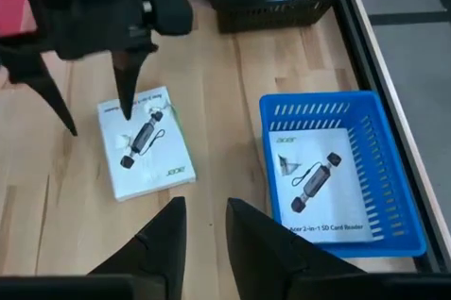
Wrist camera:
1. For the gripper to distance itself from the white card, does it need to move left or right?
right
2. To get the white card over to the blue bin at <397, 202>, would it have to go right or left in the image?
right
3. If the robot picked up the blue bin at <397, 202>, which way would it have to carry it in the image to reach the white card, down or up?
up
